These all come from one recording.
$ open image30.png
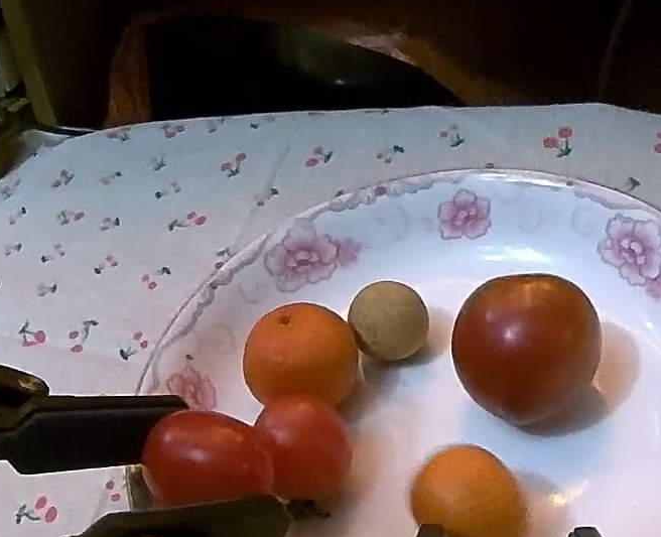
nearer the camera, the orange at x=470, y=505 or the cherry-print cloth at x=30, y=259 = the orange
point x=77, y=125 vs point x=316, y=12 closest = point x=316, y=12
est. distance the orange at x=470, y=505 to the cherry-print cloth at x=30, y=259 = 290 mm
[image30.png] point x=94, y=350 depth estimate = 297 mm
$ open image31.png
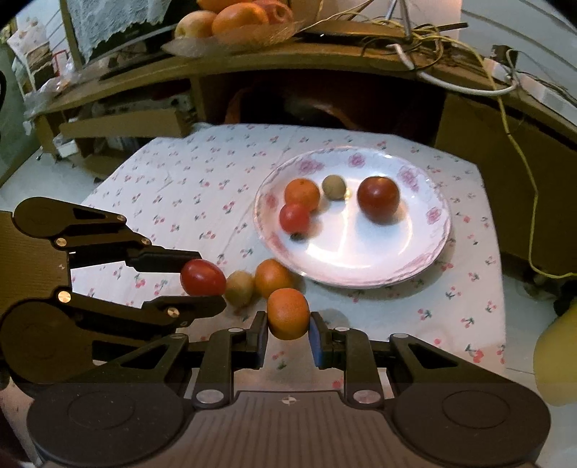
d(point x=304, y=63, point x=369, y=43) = 134 mm
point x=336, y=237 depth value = 247 mm
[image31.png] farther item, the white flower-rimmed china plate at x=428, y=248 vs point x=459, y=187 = point x=459, y=187
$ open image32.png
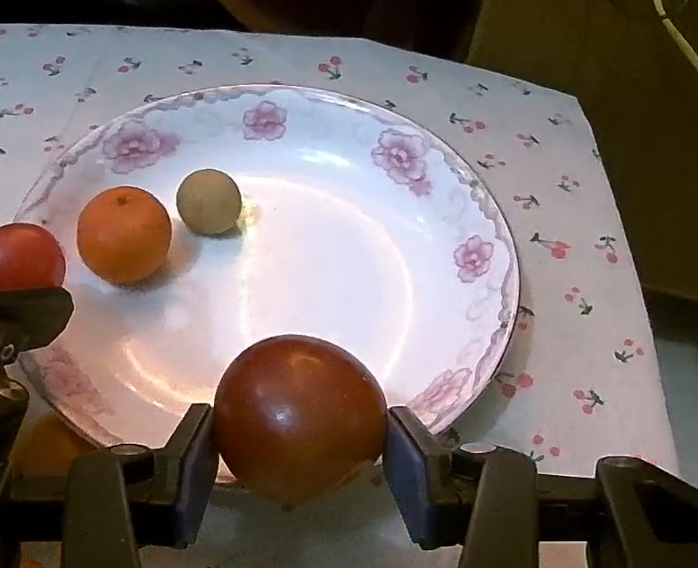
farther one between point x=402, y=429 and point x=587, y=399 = point x=587, y=399
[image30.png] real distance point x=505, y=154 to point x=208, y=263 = 136 mm
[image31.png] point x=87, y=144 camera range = 742 mm
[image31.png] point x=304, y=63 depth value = 299 mm
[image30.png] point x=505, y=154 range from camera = 319 mm
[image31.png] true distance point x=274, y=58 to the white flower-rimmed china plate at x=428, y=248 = 319 mm
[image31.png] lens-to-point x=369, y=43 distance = 317 mm
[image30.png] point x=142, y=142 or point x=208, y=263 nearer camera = point x=208, y=263
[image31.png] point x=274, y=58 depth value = 302 mm
